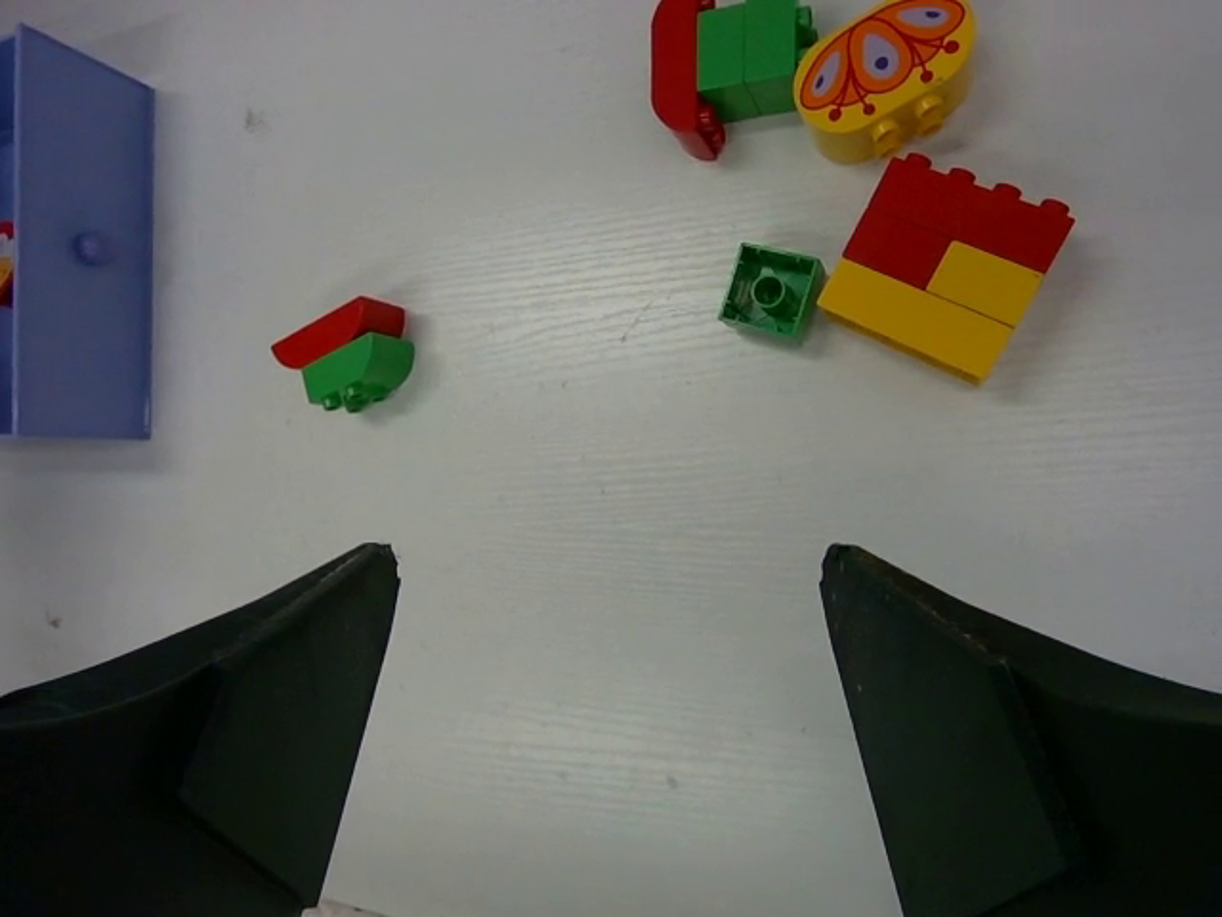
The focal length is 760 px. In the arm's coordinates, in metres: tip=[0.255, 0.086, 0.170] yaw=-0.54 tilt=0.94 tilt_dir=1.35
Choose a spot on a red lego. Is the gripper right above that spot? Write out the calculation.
Red lego: pixel (363, 316)
Going straight down, the gripper lands at: (779, 514)
Gap right in the picture ≈ -0.189 m
Gap up in the picture ≈ 0.093 m
Picture right, in the arm's axes = (cos(yaw), sin(yaw)) = (cos(-0.54), sin(-0.54)) = (0.858, -0.514)
Picture up, in the arm's axes = (-sin(yaw), cos(yaw)) = (0.514, 0.858)
Move = gap right · picture right + gap up · picture up = -0.189 · (0.858, -0.514) + 0.093 · (0.514, 0.858) = (-0.114, 0.177) m
New position = tip + move = (0.255, 0.086) + (-0.114, 0.177) = (0.141, 0.263) m
Distance to move = √((-0.114)² + 0.177²) = 0.211 m
Lined up (within 0.02 m)? 0.211 ≥ 0.02, so no
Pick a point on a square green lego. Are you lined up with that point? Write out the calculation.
Square green lego: pixel (774, 287)
Going straight down, the gripper lands at: (779, 514)
Gap right in the picture ≈ 0.002 m
Gap up in the picture ≈ 0.090 m
Picture right, in the arm's axes = (cos(yaw), sin(yaw)) = (cos(-0.54), sin(-0.54)) = (0.858, -0.514)
Picture up, in the arm's axes = (-sin(yaw), cos(yaw)) = (0.514, 0.858)
Move = gap right · picture right + gap up · picture up = 0.002 · (0.858, -0.514) + 0.090 · (0.514, 0.858) = (0.048, 0.076) m
New position = tip + move = (0.255, 0.086) + (0.048, 0.076) = (0.303, 0.162) m
Distance to move = √(0.048² + 0.076²) = 0.090 m
Lined up (within 0.02 m)? 0.090 ≥ 0.02, so no
